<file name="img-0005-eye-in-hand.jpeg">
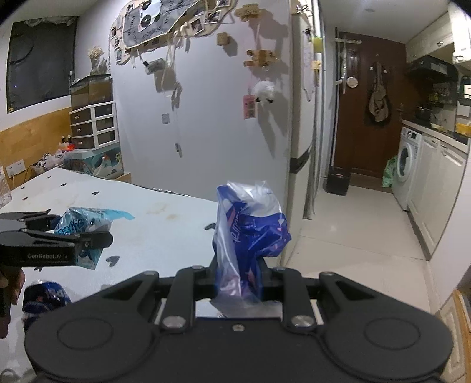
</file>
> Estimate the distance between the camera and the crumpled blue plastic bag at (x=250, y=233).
The camera sees the crumpled blue plastic bag at (x=250, y=233) at a depth of 0.13 metres.
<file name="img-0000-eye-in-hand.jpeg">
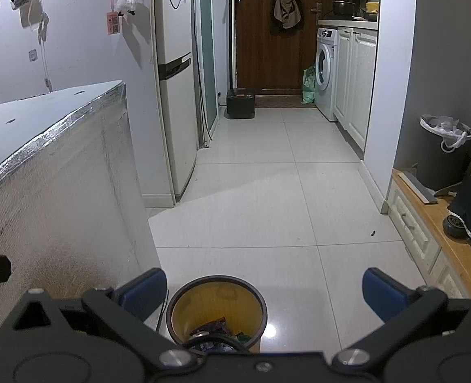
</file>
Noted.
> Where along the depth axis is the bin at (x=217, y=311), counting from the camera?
The estimated depth of the bin at (x=217, y=311) from the camera is 0.83 metres.
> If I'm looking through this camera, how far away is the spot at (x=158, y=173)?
The image puts the spot at (x=158, y=173) at a depth of 1.45 metres.
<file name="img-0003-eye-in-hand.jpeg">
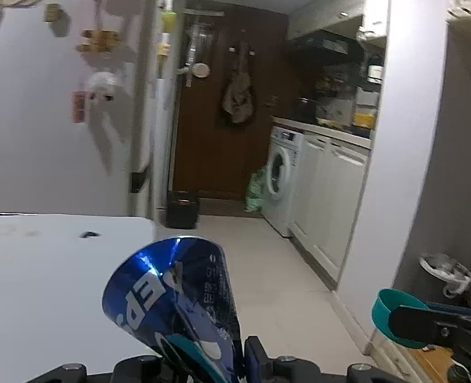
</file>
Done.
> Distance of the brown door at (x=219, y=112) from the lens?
The range from the camera to the brown door at (x=219, y=112) is 3.12 metres.
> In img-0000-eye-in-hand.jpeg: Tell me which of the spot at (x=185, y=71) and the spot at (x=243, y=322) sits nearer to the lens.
In the depth comparison of the spot at (x=185, y=71) and the spot at (x=243, y=322), the closer one is the spot at (x=243, y=322).
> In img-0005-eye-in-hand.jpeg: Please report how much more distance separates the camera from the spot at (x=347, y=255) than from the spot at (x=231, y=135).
The camera's distance to the spot at (x=347, y=255) is greater than its distance to the spot at (x=231, y=135) by 0.40 metres.
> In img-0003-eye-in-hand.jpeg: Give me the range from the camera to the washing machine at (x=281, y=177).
The range from the camera to the washing machine at (x=281, y=177) is 2.72 metres.
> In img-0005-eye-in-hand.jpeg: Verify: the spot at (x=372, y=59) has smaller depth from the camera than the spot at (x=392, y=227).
nope
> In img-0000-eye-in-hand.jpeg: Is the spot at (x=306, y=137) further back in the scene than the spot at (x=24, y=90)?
yep
